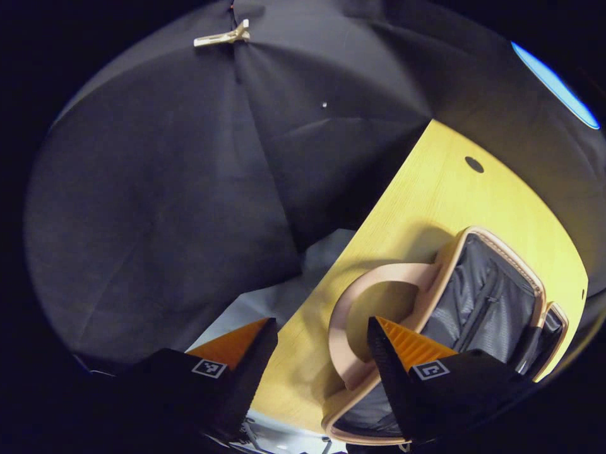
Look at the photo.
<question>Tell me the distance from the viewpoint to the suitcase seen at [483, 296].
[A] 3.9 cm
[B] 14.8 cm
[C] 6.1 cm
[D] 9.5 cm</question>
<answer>B</answer>
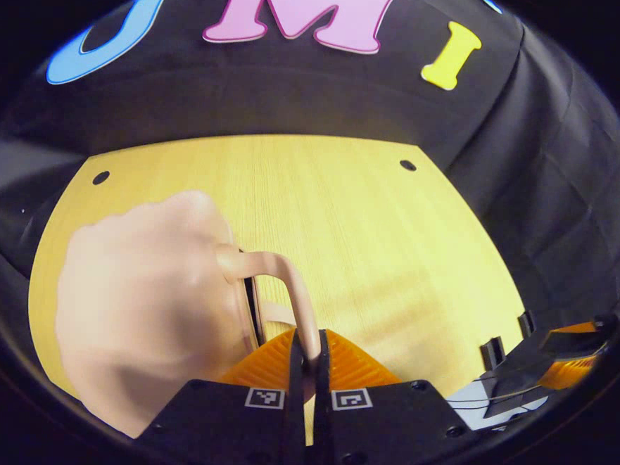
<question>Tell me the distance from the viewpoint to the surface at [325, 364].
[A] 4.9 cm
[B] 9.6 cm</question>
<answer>B</answer>
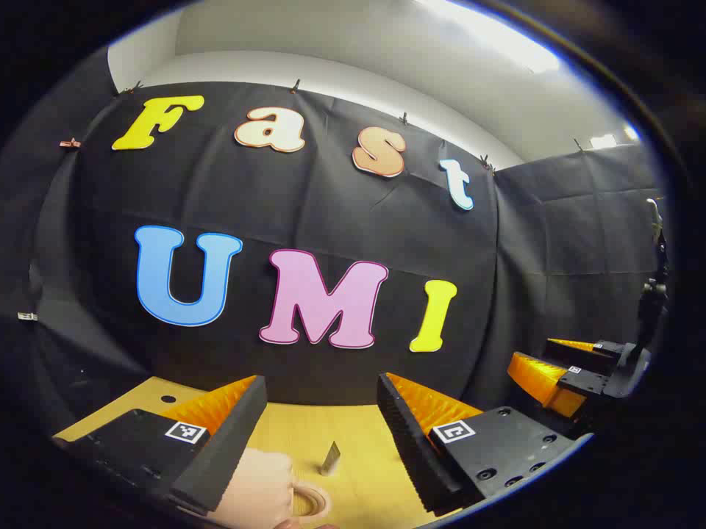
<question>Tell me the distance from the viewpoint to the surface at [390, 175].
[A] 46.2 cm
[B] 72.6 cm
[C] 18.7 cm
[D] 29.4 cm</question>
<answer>B</answer>
